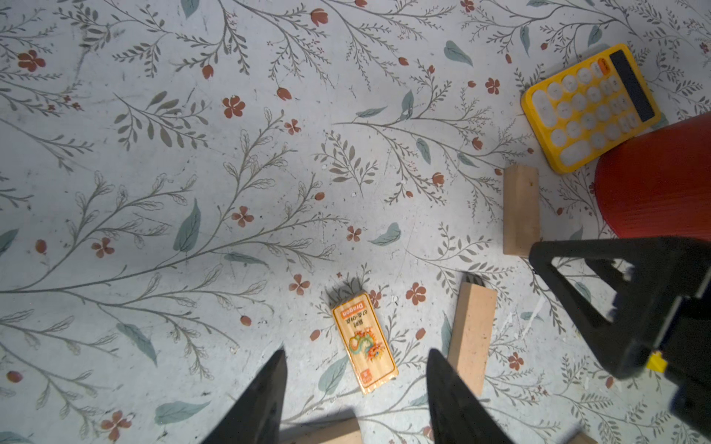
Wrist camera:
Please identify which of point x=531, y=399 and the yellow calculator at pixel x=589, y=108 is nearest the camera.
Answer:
Point x=531, y=399 is closer to the camera.
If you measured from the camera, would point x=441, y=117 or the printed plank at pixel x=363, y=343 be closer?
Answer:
Going with the printed plank at pixel x=363, y=343.
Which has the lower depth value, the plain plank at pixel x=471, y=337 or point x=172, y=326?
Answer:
Point x=172, y=326 is closer to the camera.
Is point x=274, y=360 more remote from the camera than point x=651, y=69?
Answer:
no
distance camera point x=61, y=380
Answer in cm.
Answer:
Somewhere near 15.1 centimetres.
